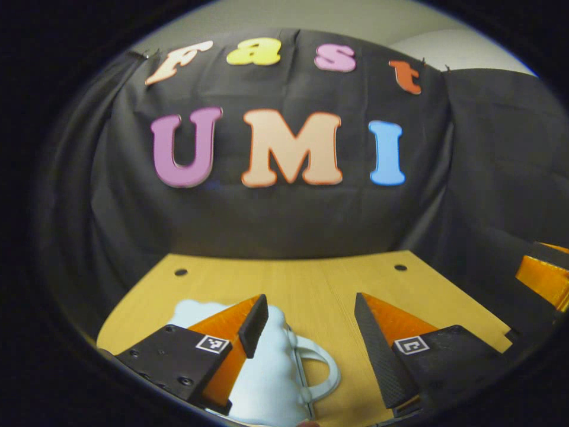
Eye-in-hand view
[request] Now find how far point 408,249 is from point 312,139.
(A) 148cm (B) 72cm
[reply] B
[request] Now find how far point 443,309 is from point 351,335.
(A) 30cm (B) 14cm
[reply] A
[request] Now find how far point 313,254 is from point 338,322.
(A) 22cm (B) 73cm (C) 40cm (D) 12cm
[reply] C
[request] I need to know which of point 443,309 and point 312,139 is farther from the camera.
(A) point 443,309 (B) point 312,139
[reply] B
